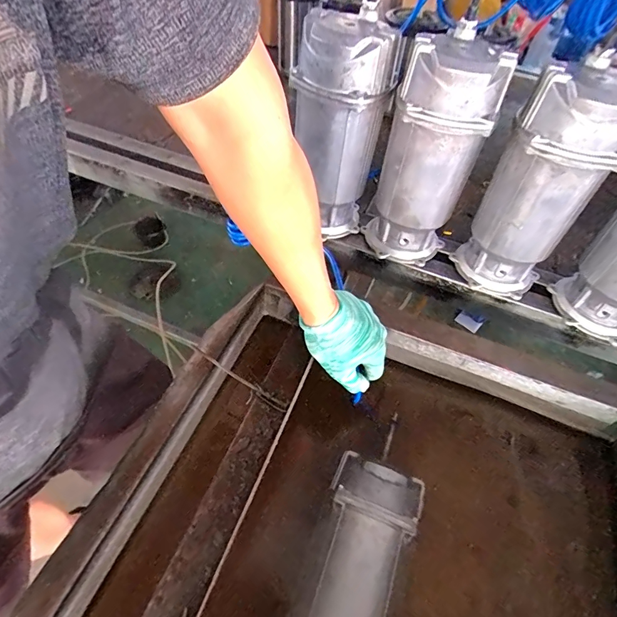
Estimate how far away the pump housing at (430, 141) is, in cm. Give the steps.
Endpoints: (476, 20), (392, 261)
Actual size ≈ 37.0 cm
Size in the image = √((476 − 392)² + (261 − 20)²) = 255 px
Focal length ≈ 400 px
Distance = focal length × actual size ÷ size in the image = 400 × 37.0 ÷ 255 = 58.0 cm
